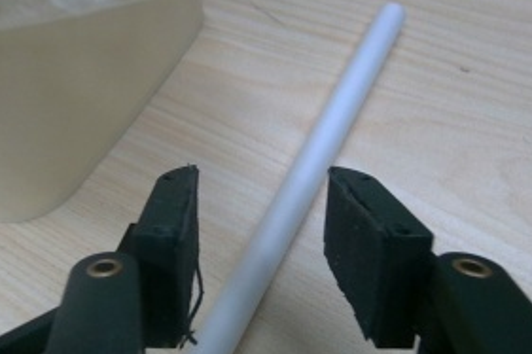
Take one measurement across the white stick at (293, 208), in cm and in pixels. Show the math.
Actual size ≈ 1.2 cm
Endpoints: (275, 198), (306, 215)
Size in pixels = √((306 - 275)² + (215 - 198)²) = 35 px
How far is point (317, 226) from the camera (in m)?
0.142
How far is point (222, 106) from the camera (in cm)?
17.1
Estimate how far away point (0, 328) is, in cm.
13.3
